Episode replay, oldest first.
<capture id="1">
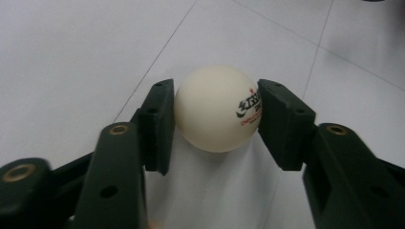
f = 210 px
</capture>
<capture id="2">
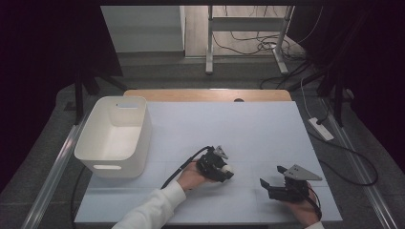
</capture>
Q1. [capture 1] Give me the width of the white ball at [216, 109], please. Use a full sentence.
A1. From the image, the width of the white ball at [216, 109] is estimated at 3.4 centimeters.

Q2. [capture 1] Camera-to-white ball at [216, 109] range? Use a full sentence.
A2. The camera is separated from the white ball at [216, 109] by 7.1 centimeters.

